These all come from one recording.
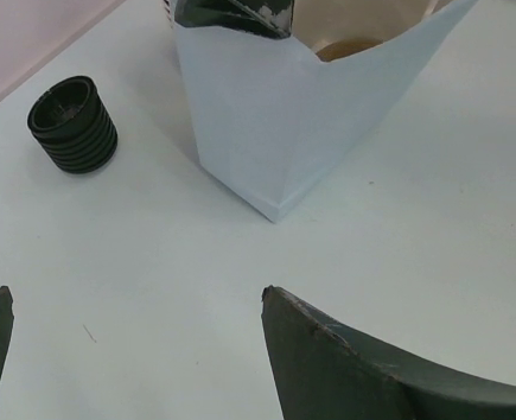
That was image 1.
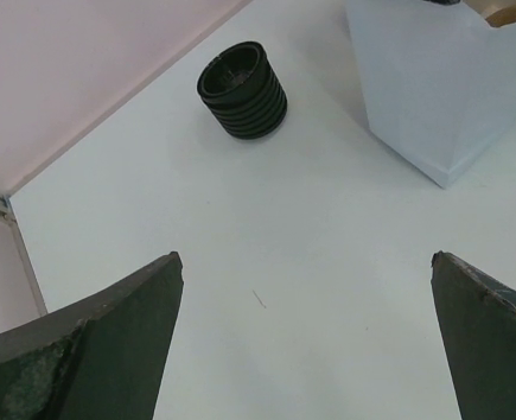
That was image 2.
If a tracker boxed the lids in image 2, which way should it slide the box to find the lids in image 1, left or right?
left

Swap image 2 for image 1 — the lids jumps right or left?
left

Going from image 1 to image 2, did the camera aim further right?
no

